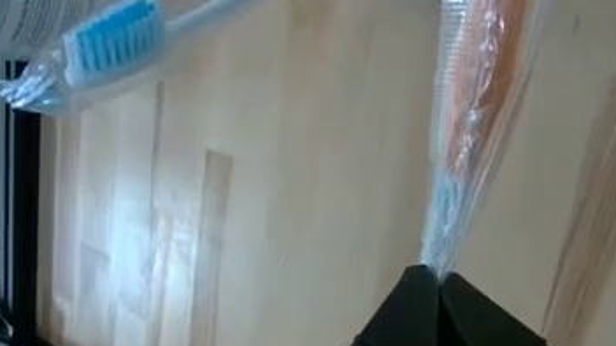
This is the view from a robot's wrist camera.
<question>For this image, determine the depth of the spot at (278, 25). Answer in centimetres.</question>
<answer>Looks like 31.9 cm.</answer>
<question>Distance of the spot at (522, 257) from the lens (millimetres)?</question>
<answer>That's 244 mm.</answer>
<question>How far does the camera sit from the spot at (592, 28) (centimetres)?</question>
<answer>I'd estimate 21.9 cm.</answer>
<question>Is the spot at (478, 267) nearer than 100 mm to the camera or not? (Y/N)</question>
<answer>N</answer>
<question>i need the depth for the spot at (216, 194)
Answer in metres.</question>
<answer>It's roughly 0.360 m from the lens.</answer>
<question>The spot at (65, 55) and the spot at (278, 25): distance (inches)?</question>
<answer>It comes to 7.2 in.</answer>
